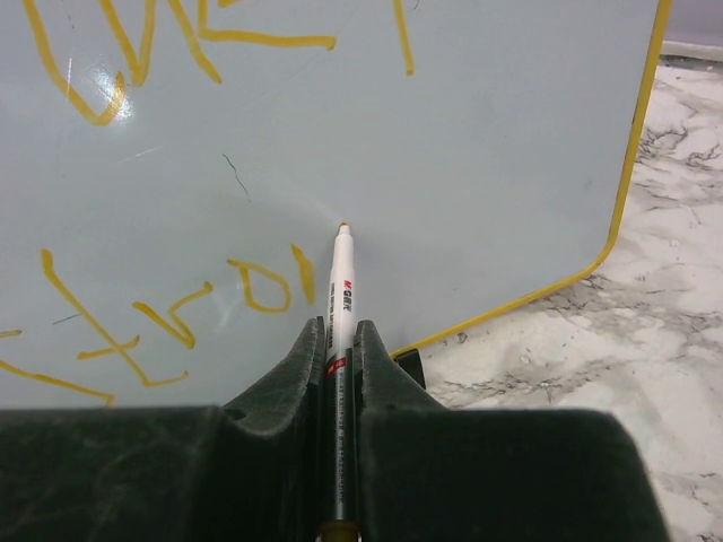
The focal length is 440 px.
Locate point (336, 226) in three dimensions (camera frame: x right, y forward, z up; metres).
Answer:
(-0.013, 0.193, 0.021)

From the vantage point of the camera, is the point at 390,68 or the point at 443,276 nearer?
the point at 390,68

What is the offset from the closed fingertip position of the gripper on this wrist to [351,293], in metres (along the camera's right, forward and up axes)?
(0.001, 0.012, 0.013)

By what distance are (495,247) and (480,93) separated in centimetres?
8.5

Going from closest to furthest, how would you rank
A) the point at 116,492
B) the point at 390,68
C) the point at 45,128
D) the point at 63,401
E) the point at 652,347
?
the point at 116,492, the point at 45,128, the point at 390,68, the point at 63,401, the point at 652,347

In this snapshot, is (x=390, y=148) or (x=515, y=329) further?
(x=515, y=329)

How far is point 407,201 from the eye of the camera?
0.20 m

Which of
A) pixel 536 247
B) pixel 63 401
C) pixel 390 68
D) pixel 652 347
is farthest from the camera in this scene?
pixel 652 347

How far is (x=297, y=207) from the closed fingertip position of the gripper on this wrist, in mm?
61

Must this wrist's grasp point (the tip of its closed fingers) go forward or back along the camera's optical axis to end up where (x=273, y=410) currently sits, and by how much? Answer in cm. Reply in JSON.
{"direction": "back", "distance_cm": 7.3}

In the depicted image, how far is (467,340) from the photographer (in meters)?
0.28

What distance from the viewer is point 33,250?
0.16 meters

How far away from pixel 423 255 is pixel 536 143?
0.07 m

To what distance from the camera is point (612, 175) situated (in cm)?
22.9

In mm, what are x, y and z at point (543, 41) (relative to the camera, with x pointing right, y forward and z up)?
(70, 171, 91)

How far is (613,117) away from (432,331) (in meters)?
0.14

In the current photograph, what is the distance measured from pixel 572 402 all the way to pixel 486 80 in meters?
0.19

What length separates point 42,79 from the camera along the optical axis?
0.13 m

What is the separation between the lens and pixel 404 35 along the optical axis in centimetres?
15.4

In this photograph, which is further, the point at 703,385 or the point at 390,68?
the point at 703,385

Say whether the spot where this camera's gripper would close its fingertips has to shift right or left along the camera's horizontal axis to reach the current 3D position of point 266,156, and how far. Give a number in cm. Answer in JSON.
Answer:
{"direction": "left", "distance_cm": 3.1}

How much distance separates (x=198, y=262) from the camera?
183 mm

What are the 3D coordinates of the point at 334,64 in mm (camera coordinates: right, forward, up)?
(-10, 152, 72)

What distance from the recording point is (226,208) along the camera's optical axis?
0.17 metres

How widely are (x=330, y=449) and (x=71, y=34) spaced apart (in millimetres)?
134

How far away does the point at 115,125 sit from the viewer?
5.61 inches

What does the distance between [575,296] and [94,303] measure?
0.28 m
